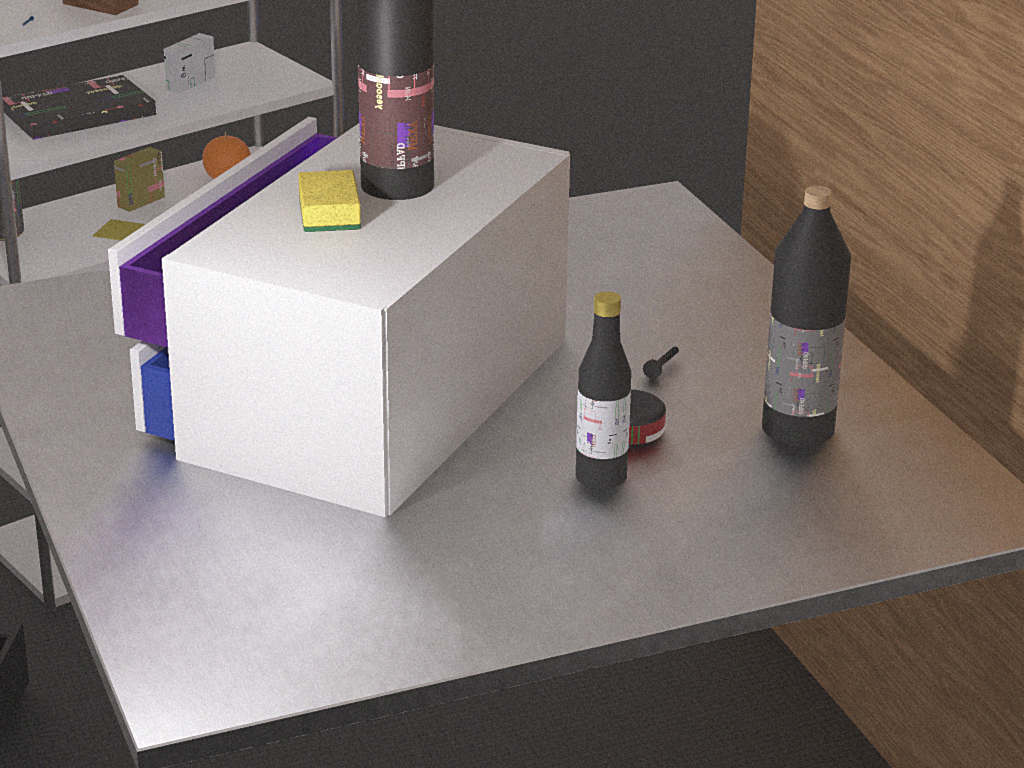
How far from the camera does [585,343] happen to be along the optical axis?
9.415 feet

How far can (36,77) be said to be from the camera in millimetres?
5655

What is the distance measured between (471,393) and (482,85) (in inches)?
122.24

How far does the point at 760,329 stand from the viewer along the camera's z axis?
2910 mm

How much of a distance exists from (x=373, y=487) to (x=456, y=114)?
3084 mm

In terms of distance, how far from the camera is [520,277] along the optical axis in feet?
8.835

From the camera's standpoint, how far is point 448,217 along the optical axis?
2.582 m

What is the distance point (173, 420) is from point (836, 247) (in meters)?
0.795

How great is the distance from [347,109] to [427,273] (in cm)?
310.4

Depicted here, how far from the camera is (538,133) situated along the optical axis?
5370mm

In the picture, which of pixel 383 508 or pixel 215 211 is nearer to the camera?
pixel 383 508

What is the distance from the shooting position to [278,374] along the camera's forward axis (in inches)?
97.45

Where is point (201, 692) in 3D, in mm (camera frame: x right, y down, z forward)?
(-309, 307, 2210)

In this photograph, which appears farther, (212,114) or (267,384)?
(212,114)

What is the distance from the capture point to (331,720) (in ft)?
7.224

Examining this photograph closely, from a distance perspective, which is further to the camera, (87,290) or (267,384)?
(87,290)

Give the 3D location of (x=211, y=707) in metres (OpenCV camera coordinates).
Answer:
(-0.296, 0.318, 2.188)
